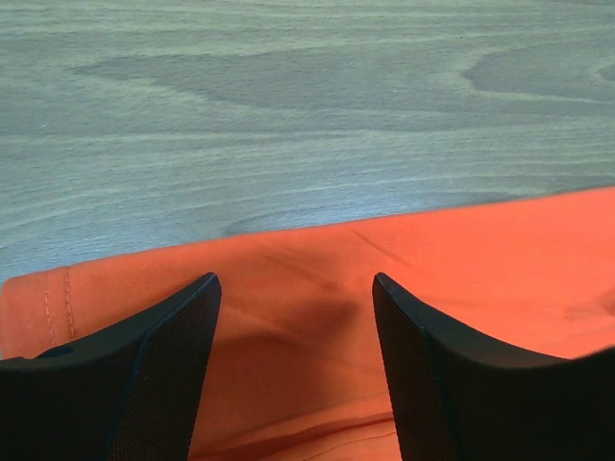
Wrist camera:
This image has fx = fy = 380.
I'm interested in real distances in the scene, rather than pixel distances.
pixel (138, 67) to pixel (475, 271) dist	18.1 cm.
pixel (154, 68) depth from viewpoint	15.9 cm.
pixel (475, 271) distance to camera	18.8 cm.
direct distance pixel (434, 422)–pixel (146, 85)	16.0 cm.
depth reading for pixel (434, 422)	7.7 cm.
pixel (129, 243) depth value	14.8 cm.
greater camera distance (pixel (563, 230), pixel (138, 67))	Pixel (563, 230).
